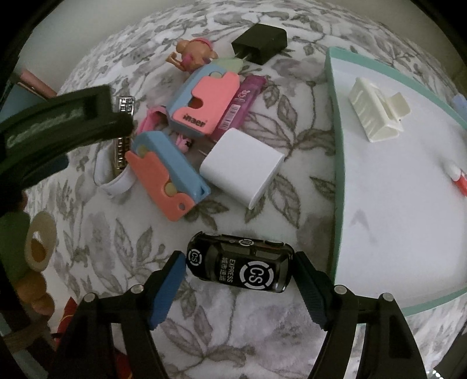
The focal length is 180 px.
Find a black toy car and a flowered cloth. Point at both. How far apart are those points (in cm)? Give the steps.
Black toy car: pixel (240, 265), depth: about 9.6 cm
Flowered cloth: pixel (263, 321), depth: about 11.3 cm
Difference in the image plane: about 5.6 cm
Depth difference = 11.3 - 9.6 = 1.7 cm
Distance = sqrt(difference in the image plane^2 + depth difference^2) = sqrt(5.6^2 + 1.7^2) = 5.9 cm
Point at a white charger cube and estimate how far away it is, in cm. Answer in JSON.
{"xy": [242, 168], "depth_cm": 10.5}
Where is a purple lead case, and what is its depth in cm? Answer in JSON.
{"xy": [242, 105], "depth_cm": 12.8}
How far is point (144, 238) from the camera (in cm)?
13.9
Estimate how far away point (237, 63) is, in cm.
12.9
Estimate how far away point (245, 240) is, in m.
0.107
